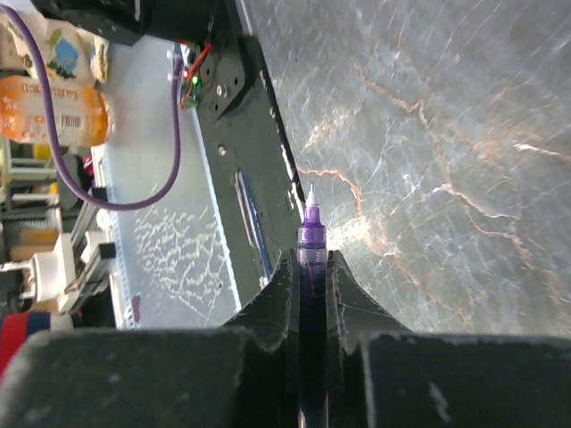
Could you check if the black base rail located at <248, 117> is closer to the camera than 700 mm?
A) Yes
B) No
A
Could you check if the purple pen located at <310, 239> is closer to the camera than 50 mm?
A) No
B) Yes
A
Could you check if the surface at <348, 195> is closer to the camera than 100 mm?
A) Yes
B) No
B
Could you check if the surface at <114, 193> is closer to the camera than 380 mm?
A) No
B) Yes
A
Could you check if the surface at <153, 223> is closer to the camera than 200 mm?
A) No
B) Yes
A
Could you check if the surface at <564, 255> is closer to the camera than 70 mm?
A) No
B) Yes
A
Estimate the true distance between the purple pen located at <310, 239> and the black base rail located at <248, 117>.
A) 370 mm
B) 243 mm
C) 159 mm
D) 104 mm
B
